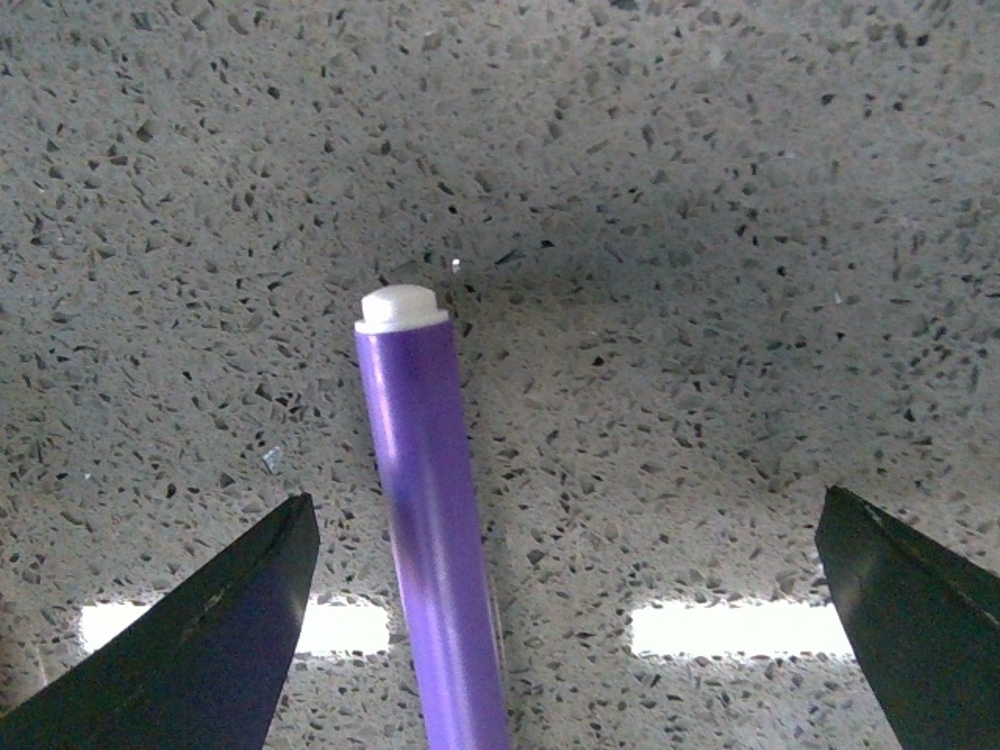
- Tool frame: the purple pen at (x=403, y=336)'s up/down offset from the tool axis?
- Up: 2.8 centimeters.
- Determine if the end effector, advanced 2 centimeters along its pointing direction, would still be short of the purple pen. Write 1 for yes and 0 for no.
- 0
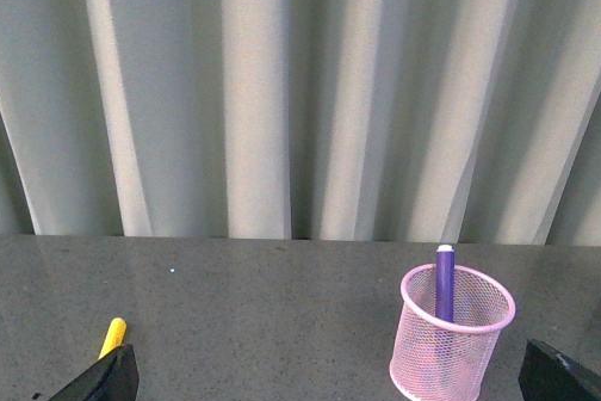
- Determine if the end effector, advanced 10 centimeters along its pointing direction, would still be short of the purple pen. Write 1 for yes and 0 for no.
- 1
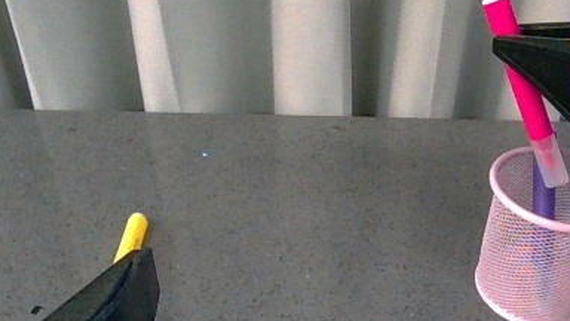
- Determine if the end effector, advanced 20 centimeters along its pointing direction, would still be short of the yellow marker. Write 1 for yes and 0 for no.
- 1
